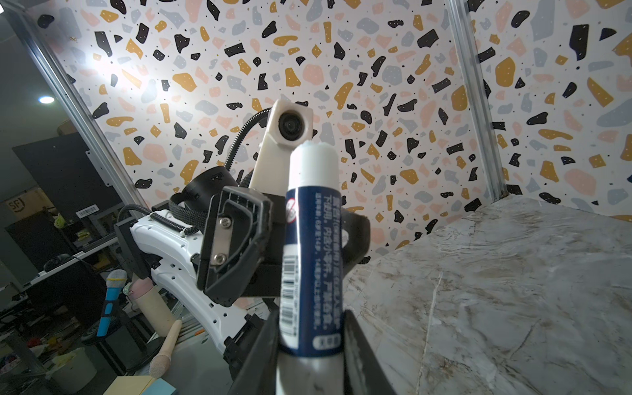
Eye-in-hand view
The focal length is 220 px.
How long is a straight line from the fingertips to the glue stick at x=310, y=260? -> Roughly 39 mm.
